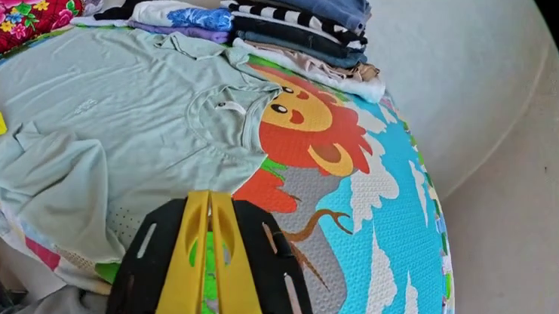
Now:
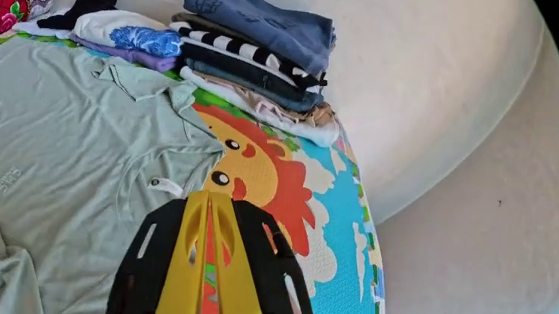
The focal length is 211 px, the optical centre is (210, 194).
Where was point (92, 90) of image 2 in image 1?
[157, 54]
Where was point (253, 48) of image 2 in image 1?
[296, 14]
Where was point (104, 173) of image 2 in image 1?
[174, 99]
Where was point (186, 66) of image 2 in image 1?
[238, 38]
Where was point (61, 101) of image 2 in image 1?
[130, 61]
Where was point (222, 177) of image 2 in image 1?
[281, 108]
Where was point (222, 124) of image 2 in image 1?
[276, 77]
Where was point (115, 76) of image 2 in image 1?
[176, 44]
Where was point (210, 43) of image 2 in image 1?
[258, 14]
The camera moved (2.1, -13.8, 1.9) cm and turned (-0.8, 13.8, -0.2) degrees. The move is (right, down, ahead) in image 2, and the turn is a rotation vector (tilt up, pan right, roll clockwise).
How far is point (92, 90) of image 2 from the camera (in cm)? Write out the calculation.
Same point in image 1: (157, 54)
Lens distortion: too large to triangulate
Depth by eye ≈ 40.5 cm
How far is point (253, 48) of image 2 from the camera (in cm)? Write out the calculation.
Same point in image 1: (296, 14)
Lens distortion: too large to triangulate
Depth by eye ≈ 42.9 cm
